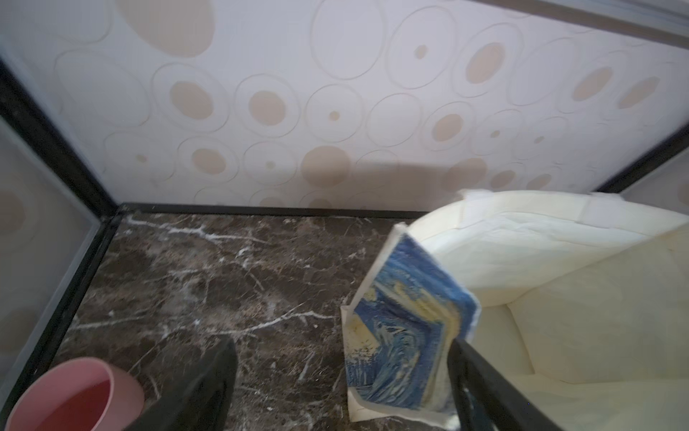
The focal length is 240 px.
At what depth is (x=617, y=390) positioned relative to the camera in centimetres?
28.4

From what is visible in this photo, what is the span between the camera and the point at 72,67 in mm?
316

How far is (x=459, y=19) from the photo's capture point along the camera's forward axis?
1.085ft

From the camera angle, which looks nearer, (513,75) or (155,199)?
(513,75)

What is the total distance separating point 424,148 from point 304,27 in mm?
304

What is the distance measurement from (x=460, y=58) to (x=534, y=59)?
125 mm

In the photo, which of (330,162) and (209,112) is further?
(330,162)

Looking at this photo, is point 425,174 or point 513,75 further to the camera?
point 425,174

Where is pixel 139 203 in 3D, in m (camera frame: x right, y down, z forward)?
(-0.422, -0.022, 0.504)

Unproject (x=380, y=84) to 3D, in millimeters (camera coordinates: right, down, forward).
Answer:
(63, -196, 387)

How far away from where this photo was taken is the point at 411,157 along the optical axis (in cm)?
51.6

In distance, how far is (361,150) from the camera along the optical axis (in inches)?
19.06

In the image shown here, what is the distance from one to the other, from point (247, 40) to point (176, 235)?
34.7 cm

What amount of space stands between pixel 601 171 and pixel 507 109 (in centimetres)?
39.9

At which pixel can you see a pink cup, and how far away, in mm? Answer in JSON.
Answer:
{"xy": [74, 395], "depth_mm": 266}

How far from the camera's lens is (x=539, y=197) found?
25.2 centimetres

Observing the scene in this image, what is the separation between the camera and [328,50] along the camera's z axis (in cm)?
34.0

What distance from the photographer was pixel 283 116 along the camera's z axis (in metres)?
0.41
